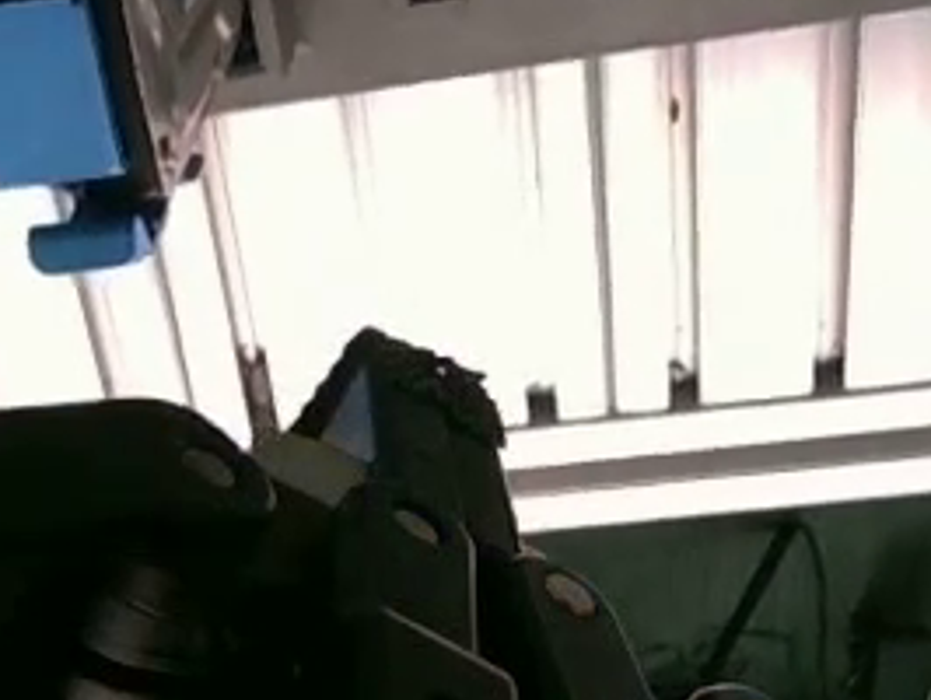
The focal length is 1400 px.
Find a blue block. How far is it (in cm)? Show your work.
Pixel: (29, 57)
Opposite edges: (15, 3), (57, 183)
Span in the image = √((57 − 15)² + (183 − 3)²) = 185 px
Real span ≈ 2.5 cm
Distance from the camera = focal length × real span / span in the image = 1400 × 2.5 / 185 = 18.9 cm
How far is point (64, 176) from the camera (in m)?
0.201
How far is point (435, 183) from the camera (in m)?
0.365
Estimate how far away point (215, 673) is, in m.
0.110
